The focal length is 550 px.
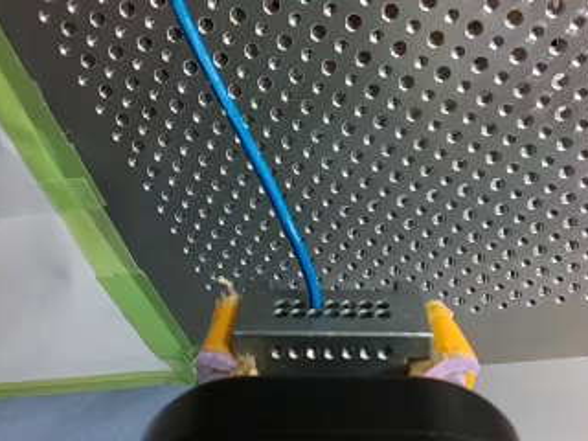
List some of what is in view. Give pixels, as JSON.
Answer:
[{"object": "dark connector block", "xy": [329, 348]}, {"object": "blue cable", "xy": [241, 129]}]

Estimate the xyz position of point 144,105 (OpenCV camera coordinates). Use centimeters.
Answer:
(-9.3, -7.2, 35.5)

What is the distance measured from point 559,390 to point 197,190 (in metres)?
0.37

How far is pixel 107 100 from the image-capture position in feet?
1.17

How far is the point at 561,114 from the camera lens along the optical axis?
0.31 m

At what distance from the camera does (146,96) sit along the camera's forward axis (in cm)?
35.1

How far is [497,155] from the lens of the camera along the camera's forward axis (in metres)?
0.34

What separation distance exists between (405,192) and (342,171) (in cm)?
4.3

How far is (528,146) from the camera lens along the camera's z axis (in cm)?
32.9

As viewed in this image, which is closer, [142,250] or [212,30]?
[212,30]

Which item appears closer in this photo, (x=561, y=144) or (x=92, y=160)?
(x=561, y=144)

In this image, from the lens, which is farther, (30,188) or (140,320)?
(140,320)

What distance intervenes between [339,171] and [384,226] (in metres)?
0.06

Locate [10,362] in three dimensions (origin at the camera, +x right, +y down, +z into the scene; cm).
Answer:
(-28.8, 14.5, 58.0)

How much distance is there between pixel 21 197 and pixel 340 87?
0.26 metres

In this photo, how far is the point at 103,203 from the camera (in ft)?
1.35

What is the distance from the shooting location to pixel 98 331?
517mm

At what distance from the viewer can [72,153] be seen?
38.9 centimetres
